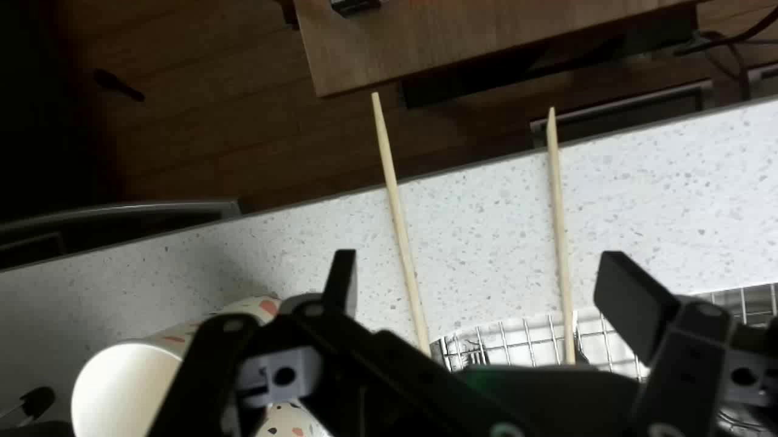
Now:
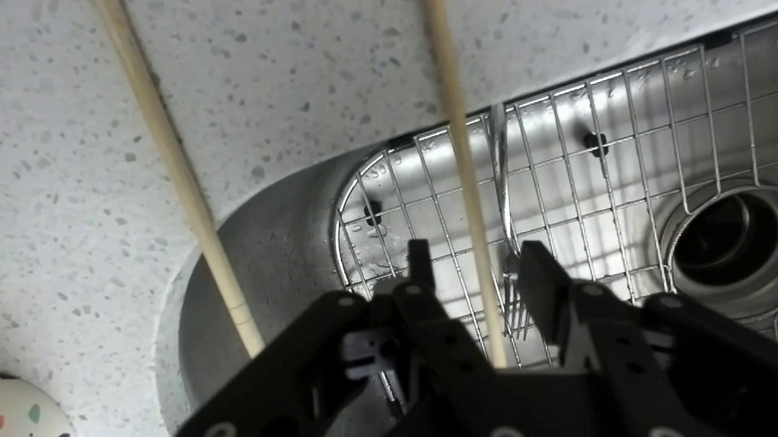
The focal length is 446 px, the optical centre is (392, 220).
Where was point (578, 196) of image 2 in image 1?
hidden
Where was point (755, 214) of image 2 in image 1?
out of view
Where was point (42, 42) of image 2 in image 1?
[363, 251]
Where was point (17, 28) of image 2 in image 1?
[353, 243]
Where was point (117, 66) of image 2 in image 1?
[397, 266]
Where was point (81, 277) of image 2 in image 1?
hidden
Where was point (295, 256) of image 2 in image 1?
hidden
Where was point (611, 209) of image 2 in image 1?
hidden
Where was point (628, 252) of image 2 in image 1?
hidden
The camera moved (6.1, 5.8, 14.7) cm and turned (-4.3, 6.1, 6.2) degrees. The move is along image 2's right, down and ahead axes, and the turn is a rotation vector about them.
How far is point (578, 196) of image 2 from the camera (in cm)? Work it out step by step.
In image 1: hidden, so can't triangulate
Depth ≈ 37.7 cm
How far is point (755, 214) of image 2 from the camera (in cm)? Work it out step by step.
In image 1: out of view, so can't triangulate
Depth ≈ 39.0 cm
